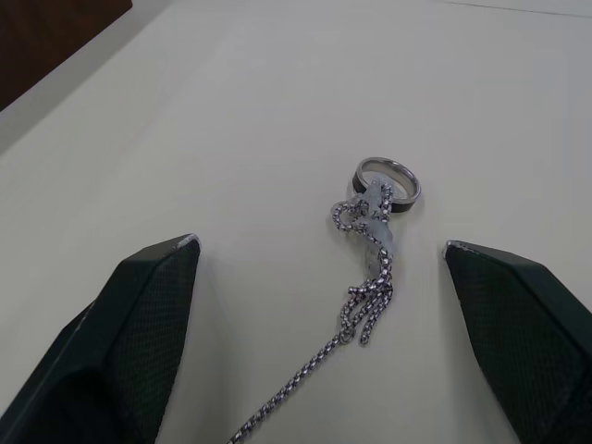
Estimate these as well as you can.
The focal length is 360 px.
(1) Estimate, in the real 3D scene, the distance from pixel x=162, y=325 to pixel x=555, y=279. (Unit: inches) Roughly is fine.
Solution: 3 in.
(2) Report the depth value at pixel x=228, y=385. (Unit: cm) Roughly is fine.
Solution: 8 cm.
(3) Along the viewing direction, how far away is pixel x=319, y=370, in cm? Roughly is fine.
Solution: 9 cm.
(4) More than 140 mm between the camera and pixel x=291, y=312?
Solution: No.
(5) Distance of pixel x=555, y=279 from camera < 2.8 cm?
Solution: No.
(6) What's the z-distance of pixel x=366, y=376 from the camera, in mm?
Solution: 85 mm.
